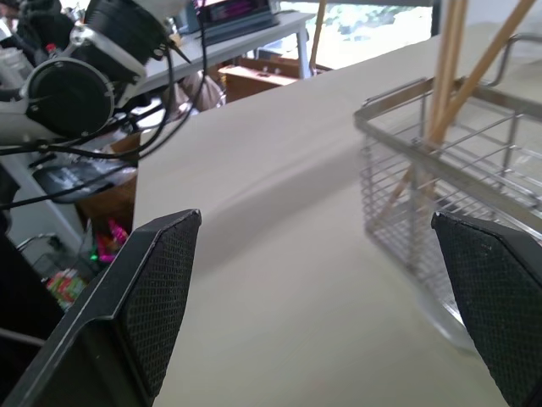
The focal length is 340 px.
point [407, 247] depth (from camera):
29.4 cm
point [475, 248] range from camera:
8.0 cm
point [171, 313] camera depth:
7.6 cm
